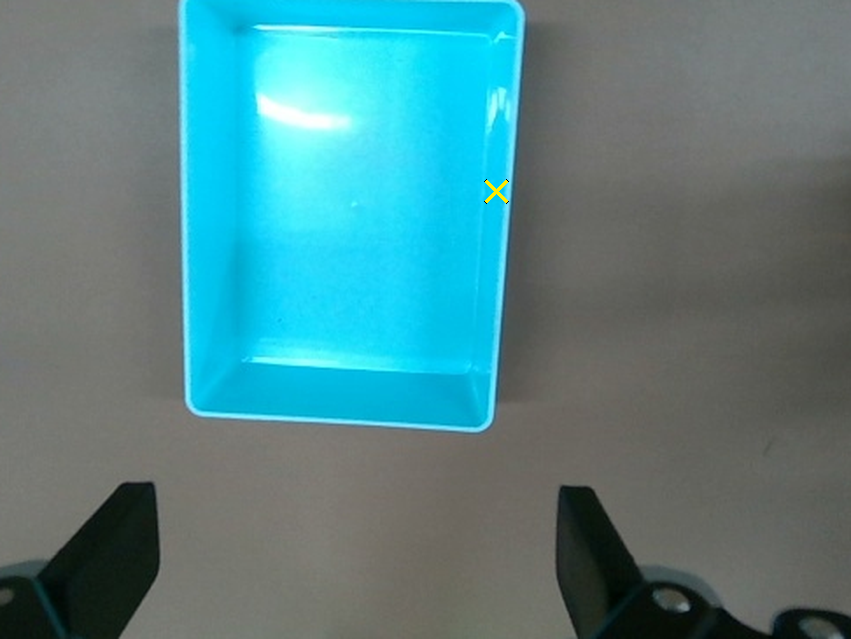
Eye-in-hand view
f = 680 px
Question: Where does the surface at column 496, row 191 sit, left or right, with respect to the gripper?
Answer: In the photo, the surface at column 496, row 191 is found to the right of the gripper.

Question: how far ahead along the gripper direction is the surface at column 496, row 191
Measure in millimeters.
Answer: The approach-axis offset between the TCP and the surface at column 496, row 191 is 386 mm.

